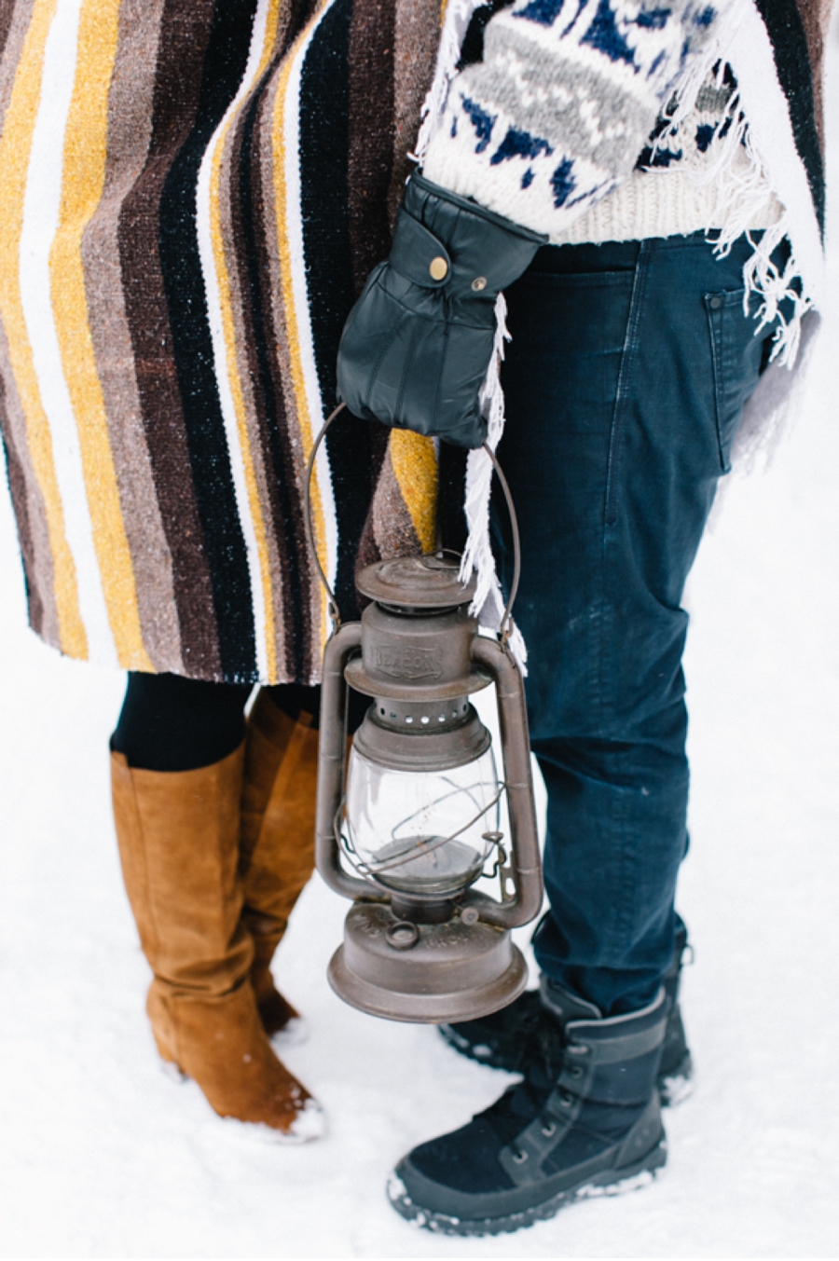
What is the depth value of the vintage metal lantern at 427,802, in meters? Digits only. 1.26
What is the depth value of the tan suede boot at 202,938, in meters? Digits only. 1.46
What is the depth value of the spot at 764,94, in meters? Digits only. 1.14
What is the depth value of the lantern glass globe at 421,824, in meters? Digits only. 1.27
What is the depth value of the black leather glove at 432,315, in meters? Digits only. 1.10
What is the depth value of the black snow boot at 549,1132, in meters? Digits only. 1.44
